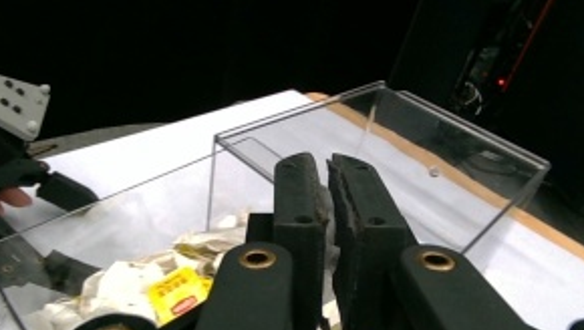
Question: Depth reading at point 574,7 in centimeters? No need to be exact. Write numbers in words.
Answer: one hundred fifty centimetres

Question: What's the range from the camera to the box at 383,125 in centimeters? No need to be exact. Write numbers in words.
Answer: forty centimetres

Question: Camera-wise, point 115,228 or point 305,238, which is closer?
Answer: point 305,238

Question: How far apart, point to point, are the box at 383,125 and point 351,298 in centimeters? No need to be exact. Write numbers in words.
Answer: thirty-three centimetres

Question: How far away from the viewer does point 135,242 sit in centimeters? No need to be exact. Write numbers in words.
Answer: twenty-six centimetres

